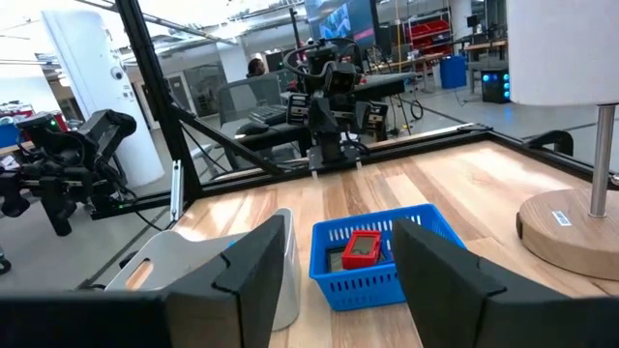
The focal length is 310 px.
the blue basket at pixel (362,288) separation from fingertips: 229 millimeters
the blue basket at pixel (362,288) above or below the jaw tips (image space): below
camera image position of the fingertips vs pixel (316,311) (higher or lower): higher
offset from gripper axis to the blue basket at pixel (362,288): right by 42 millimeters; down by 160 millimeters
